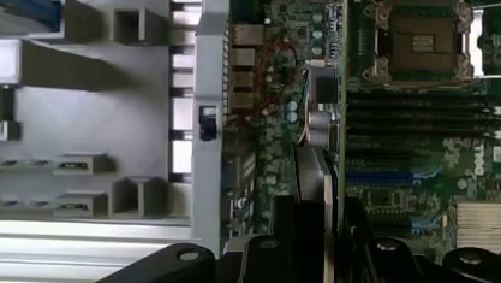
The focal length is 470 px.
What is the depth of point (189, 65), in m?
0.441
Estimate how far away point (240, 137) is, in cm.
38.1
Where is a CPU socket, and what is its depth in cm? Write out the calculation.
Location: (421, 48)
Endpoints: (375, 43), (464, 43)
Size in pixels = 464 - 375 = 89 px
Actual size ≈ 7.6 cm
Distance from the camera = focal length × actual size / size in pixels = 470 × 7.6 / 89 = 40.1 cm
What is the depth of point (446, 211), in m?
0.403
